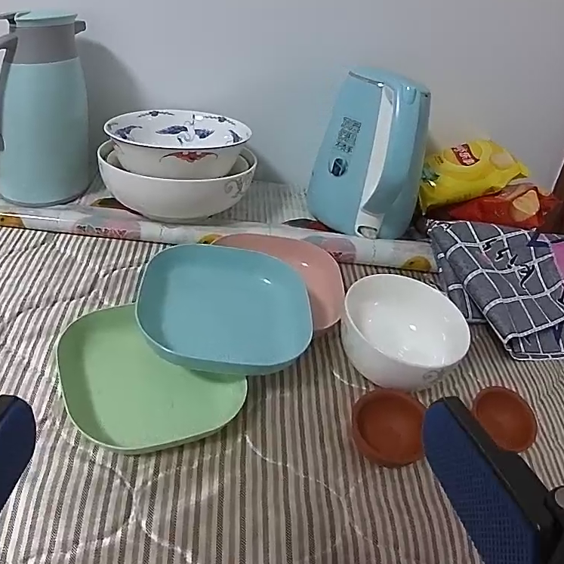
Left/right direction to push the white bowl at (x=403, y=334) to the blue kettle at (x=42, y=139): left.
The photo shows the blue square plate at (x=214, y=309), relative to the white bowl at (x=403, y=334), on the left.
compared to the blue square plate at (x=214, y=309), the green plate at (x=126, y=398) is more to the left in this shot.
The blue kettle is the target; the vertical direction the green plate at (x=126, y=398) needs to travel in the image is up.
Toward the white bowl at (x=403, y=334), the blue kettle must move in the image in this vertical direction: down.
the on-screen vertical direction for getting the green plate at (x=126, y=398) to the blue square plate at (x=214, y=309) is up
